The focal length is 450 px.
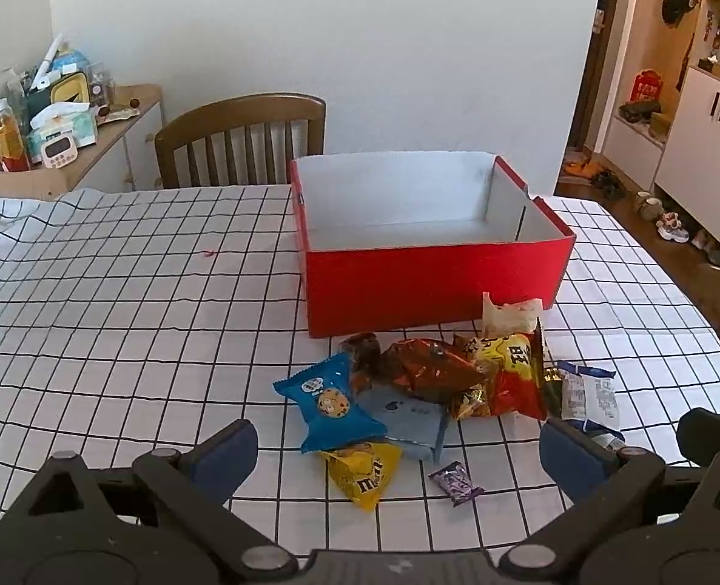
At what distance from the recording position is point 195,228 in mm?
615

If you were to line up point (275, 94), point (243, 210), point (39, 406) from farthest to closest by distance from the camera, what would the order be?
point (275, 94)
point (243, 210)
point (39, 406)

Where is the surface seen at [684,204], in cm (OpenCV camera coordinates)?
(181.6, -52.6, 205.7)

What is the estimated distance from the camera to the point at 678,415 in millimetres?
375

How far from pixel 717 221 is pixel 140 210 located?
250.1 cm

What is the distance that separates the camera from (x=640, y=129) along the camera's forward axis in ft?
7.819

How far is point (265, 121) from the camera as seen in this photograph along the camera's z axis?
1080 mm

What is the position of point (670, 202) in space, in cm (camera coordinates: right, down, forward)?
(184.3, -56.6, 222.5)

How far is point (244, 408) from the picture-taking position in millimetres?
389

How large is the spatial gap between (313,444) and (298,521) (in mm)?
62

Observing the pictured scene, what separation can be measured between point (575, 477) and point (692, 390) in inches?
17.29

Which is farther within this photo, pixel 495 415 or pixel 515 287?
pixel 515 287

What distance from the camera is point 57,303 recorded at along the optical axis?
487 millimetres

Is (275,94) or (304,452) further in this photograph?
(275,94)

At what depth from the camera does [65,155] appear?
74.5 centimetres

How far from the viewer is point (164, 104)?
1175 millimetres

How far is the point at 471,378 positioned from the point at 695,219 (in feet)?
8.063

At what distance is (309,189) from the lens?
56.9 cm

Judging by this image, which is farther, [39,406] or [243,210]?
[243,210]

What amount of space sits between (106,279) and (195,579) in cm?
56.8

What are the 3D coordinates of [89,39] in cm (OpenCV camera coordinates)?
(-80.4, -74.2, 99.8)

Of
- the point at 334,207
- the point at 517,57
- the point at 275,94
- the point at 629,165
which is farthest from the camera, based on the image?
the point at 629,165

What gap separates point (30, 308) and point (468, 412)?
54.2cm
